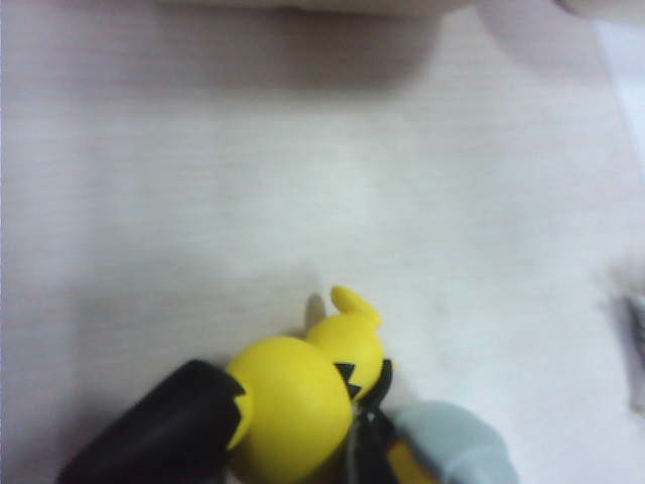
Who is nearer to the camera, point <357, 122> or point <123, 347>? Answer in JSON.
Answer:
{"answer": "point <123, 347>"}
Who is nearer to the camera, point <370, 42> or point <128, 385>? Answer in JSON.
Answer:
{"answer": "point <128, 385>"}
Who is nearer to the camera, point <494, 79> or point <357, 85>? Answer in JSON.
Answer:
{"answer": "point <357, 85>"}
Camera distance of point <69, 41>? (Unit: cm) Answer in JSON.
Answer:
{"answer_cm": 10.5}
